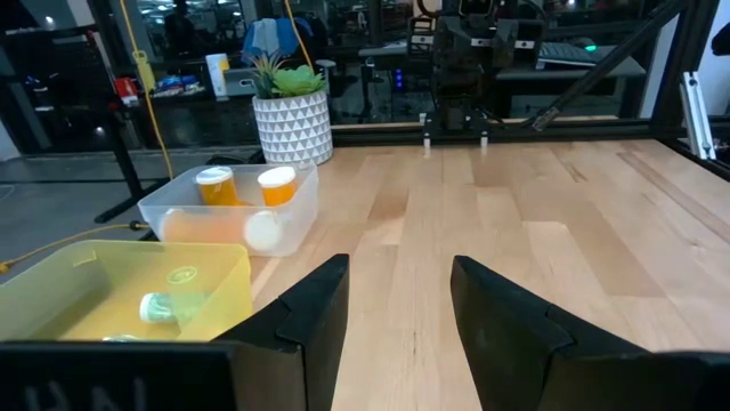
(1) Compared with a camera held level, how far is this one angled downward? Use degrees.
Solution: 27
